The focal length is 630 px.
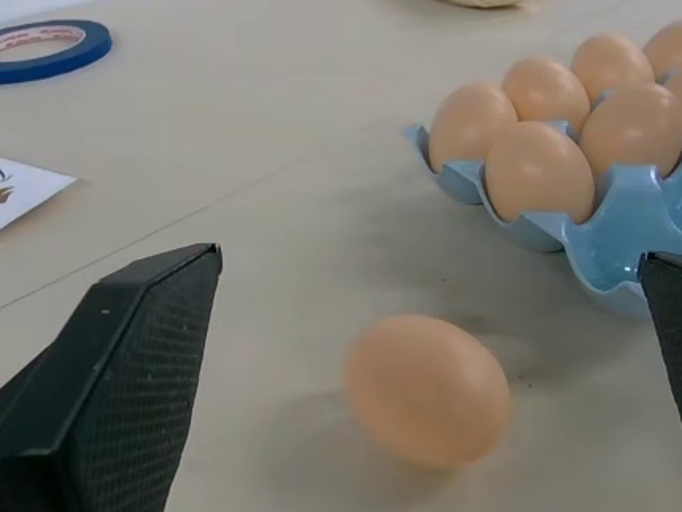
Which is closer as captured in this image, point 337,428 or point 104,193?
point 337,428

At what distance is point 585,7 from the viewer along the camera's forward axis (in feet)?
1.698

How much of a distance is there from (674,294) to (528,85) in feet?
0.686

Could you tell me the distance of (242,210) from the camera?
11.62 inches

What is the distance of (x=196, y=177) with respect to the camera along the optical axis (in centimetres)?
32.4

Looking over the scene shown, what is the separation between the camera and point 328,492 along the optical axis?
174 mm

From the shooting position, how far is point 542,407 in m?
0.189

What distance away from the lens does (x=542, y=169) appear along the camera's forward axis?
22.4cm

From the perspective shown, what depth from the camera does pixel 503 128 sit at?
258 mm

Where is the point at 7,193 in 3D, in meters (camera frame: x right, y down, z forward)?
(-0.156, -0.030, 0.302)

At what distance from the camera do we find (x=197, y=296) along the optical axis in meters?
0.094

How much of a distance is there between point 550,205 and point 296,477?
127mm

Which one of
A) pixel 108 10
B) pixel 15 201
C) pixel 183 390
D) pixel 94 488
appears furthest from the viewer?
pixel 108 10

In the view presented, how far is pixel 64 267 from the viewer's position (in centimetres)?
26.7

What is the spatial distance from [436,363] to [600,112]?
0.152 meters

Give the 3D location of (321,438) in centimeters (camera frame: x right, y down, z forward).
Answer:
(-0.5, 5.4, 18.8)

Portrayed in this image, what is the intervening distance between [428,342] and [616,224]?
100 millimetres

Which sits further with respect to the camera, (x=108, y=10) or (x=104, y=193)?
(x=108, y=10)

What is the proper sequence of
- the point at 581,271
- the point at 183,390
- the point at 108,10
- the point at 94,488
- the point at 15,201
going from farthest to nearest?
the point at 108,10 → the point at 15,201 → the point at 581,271 → the point at 183,390 → the point at 94,488

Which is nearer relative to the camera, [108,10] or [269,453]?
[269,453]

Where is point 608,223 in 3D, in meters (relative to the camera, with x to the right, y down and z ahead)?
(0.097, -0.012, 0.221)

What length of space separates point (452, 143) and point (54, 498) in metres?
0.228

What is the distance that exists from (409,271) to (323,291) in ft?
0.116
